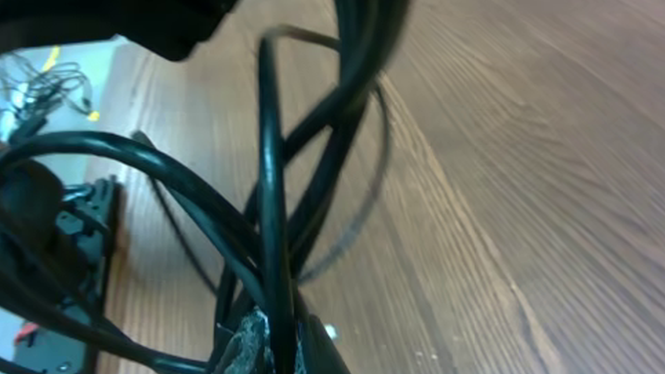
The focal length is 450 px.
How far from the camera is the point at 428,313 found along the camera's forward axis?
0.37 meters

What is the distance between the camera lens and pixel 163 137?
1.946ft

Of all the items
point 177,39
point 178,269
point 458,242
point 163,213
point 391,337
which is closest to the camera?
point 177,39

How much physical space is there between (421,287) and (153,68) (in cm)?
58.0

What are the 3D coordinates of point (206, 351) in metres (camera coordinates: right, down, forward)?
(-0.109, 0.141, 0.380)

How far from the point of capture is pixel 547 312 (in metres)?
0.36

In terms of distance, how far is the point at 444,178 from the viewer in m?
0.47

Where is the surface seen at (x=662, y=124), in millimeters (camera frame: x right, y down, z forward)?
(325, -62, 467)

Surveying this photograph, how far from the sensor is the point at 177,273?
438 millimetres

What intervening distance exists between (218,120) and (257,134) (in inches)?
2.85

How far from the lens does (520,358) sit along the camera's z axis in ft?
1.12

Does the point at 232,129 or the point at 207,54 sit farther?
the point at 207,54

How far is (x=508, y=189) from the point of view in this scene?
44.4cm

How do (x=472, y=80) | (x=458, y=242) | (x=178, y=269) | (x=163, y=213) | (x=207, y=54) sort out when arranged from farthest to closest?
(x=207, y=54) > (x=472, y=80) > (x=163, y=213) > (x=178, y=269) > (x=458, y=242)

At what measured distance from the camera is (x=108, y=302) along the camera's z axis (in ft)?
1.40

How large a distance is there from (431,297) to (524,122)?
9.26 inches

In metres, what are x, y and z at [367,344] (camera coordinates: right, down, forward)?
(0.027, 0.125, 0.364)

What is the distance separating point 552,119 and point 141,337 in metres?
0.47

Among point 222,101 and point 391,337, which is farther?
point 222,101

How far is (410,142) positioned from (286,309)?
0.44m

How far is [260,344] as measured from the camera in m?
0.08

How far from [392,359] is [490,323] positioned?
81 millimetres

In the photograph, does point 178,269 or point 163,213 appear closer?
point 178,269
